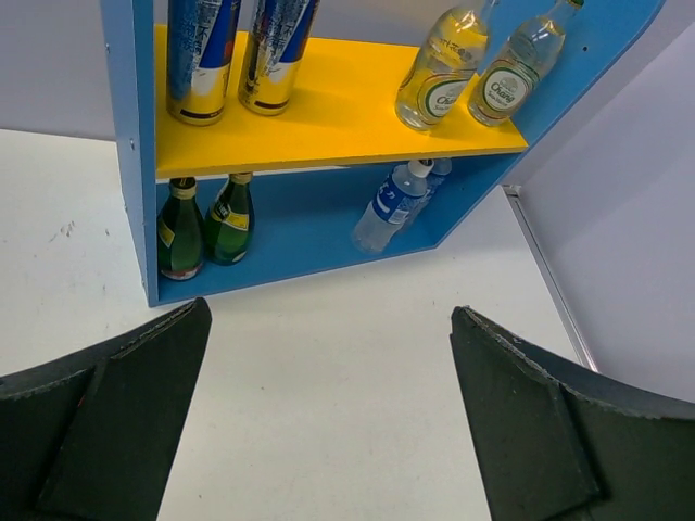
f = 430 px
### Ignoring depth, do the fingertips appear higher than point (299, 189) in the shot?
No.

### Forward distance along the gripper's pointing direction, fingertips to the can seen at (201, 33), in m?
Roughly 0.261m.

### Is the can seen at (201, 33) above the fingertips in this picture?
Yes.

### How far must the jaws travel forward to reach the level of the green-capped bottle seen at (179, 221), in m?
Roughly 0.268m.

